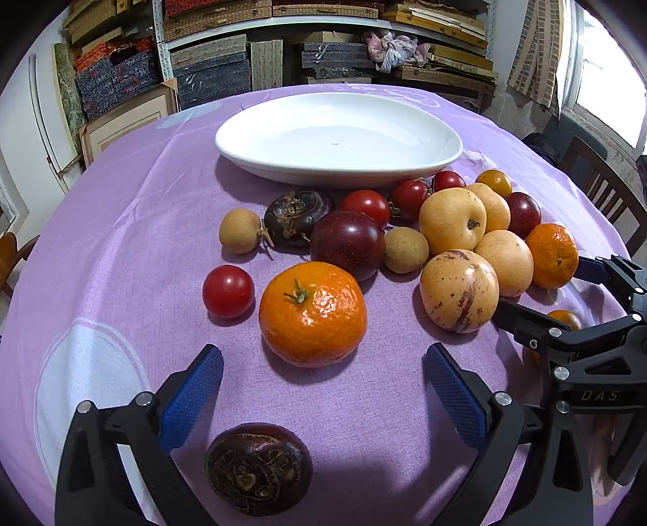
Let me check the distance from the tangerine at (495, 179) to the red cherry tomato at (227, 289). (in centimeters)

21.9 cm

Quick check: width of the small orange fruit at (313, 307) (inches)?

1.7 in

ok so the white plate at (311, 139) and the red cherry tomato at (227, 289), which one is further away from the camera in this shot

The white plate

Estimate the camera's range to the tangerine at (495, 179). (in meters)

0.166 m

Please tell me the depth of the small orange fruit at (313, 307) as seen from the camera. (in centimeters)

8.8 cm

